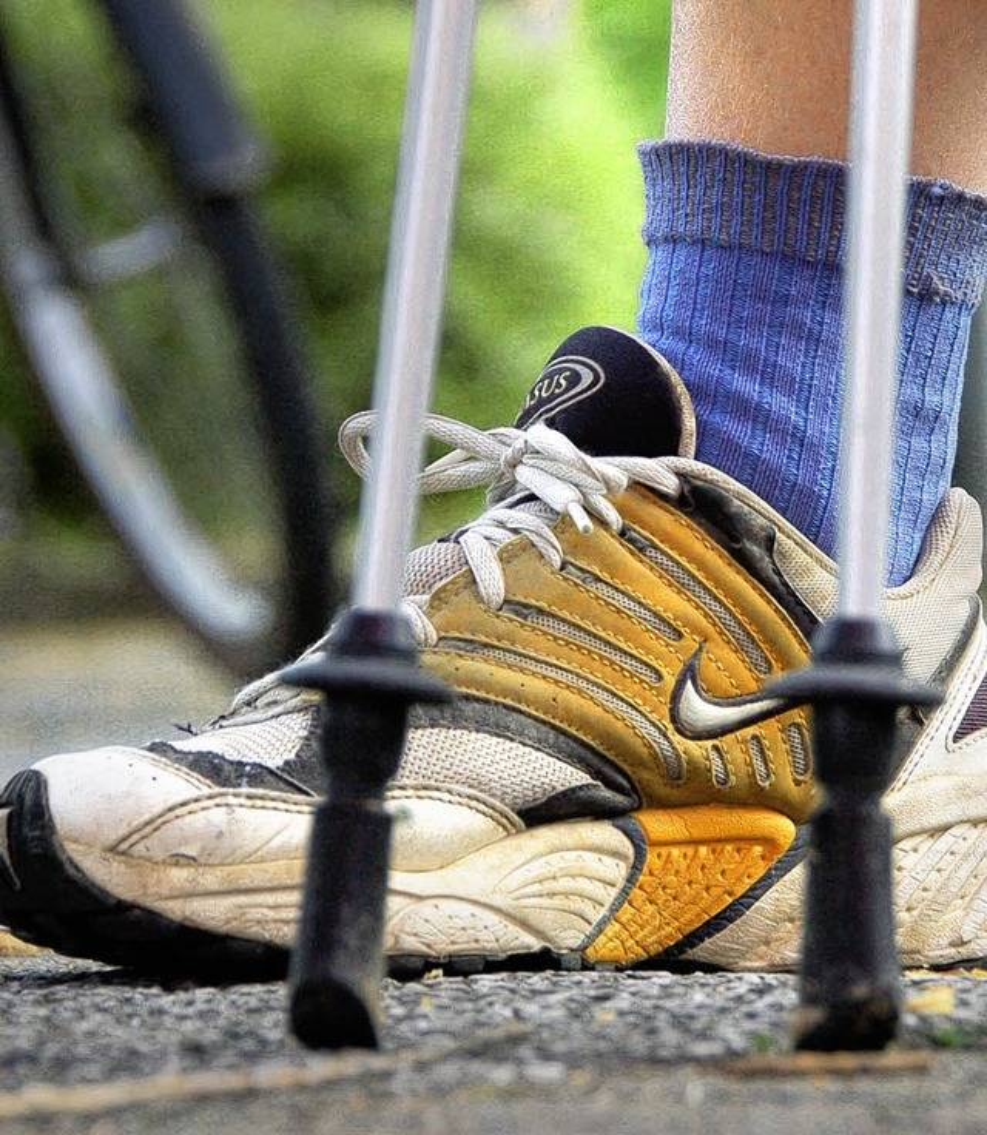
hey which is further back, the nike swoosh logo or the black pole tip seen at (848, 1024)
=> The nike swoosh logo.
